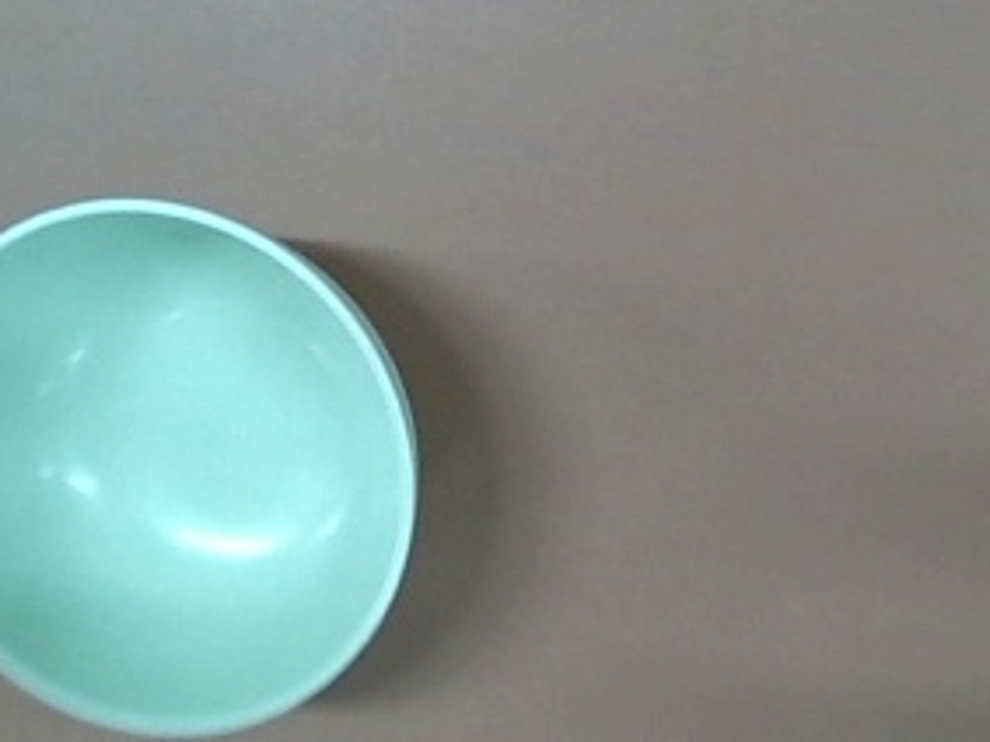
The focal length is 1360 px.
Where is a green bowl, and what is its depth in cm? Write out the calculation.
Location: (155, 425)
Edge pixels: (152, 204), (152, 733)
Size in pixels = 733 - 204 = 529 px
True size ~ 13.4 cm
Depth = focal length * true size / size in pixels = 1360 * 13.4 / 529 = 34.4 cm
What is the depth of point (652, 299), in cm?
36.3
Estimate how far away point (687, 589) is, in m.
0.377
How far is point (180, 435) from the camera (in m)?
0.379
